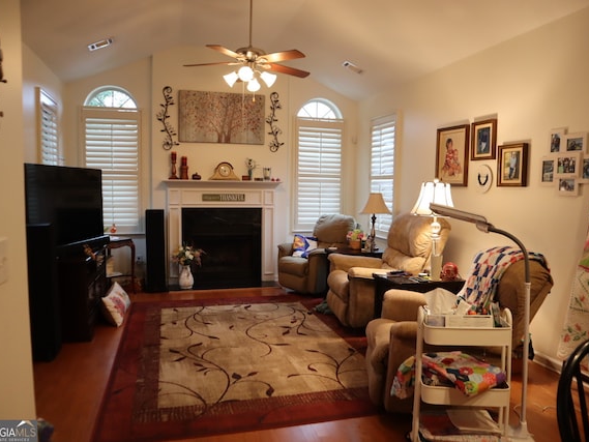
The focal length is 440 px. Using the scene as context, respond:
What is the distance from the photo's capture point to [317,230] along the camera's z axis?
6.09 metres

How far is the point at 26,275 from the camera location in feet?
4.57

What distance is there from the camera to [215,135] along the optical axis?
6.21 meters

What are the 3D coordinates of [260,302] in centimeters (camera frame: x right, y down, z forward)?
(-41, 98, 535)

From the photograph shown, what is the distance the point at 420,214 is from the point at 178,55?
398 cm

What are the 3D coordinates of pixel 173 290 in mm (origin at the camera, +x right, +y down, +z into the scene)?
(-1601, 917, 5904)

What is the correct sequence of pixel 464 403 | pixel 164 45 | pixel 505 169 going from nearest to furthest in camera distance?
pixel 464 403 → pixel 505 169 → pixel 164 45

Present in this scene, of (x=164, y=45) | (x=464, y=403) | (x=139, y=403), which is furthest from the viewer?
(x=164, y=45)

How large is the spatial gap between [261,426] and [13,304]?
1777 mm

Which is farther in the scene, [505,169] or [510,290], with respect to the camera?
[505,169]

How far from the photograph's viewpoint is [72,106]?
231 inches

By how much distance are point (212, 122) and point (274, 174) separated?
1.13m

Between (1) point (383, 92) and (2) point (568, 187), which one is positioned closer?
(2) point (568, 187)

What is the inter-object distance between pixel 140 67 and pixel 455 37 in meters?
4.10

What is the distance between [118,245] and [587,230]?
15.8ft

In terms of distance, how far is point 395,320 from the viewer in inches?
128

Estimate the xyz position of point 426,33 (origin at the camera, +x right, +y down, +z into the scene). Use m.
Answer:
(1.25, -1.77, 4.18)

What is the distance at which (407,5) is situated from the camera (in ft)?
12.6

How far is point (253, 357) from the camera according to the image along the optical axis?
3637mm

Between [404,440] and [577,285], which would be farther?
[577,285]

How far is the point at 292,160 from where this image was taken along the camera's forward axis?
6.61m

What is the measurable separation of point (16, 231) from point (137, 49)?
194 inches

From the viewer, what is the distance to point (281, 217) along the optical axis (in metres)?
6.53
